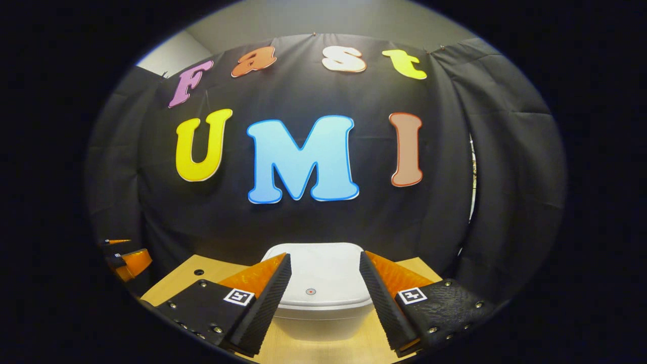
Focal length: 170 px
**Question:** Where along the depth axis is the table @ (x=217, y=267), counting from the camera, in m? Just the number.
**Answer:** 0.511

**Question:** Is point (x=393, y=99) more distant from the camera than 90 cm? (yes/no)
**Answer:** no

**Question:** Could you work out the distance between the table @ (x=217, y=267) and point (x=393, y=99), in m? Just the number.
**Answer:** 0.921

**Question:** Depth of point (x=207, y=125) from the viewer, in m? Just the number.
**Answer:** 0.413

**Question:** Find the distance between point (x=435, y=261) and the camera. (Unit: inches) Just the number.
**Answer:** 20.7

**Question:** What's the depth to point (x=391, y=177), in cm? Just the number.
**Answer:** 45.7

